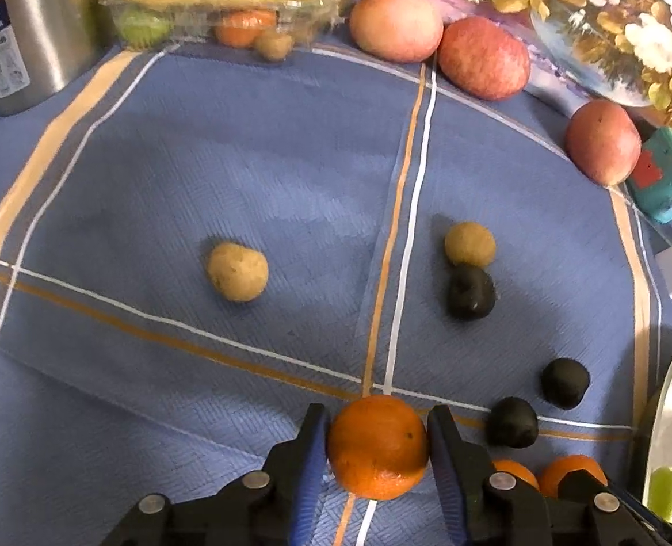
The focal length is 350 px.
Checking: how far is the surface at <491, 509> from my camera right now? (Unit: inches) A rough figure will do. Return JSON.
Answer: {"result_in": 2}
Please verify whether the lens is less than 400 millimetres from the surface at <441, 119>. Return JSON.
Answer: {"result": true}
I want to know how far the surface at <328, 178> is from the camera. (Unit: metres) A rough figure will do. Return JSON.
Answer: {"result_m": 0.18}
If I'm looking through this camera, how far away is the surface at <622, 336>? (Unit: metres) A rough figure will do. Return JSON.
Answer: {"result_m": 0.19}
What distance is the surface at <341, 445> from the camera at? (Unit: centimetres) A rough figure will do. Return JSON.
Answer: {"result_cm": 10}
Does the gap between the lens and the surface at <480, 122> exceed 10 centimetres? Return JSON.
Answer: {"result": true}
